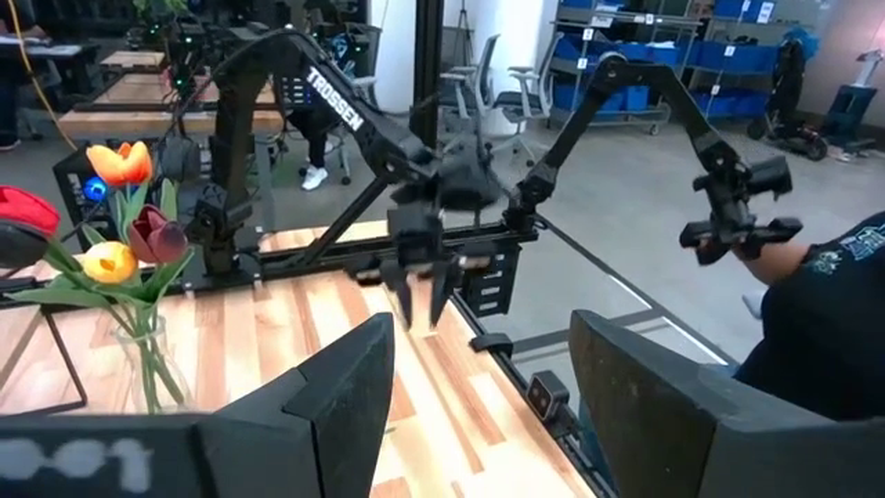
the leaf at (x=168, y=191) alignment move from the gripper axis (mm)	left by 283 / down by 36
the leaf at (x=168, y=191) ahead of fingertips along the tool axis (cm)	33.2
